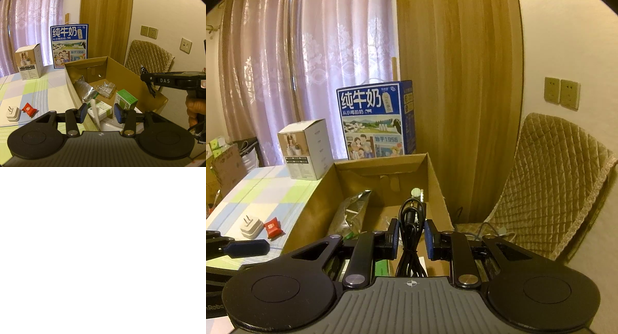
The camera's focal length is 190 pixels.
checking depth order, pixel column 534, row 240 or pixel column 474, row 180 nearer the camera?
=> pixel column 534, row 240
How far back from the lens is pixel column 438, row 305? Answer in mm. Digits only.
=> 46
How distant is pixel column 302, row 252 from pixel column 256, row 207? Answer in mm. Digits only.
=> 607
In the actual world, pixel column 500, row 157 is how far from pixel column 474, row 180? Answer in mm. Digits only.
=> 160
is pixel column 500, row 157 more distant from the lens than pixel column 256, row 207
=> Yes.
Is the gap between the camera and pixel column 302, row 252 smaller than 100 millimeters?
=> Yes.
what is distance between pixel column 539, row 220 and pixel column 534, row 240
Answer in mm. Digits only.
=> 77
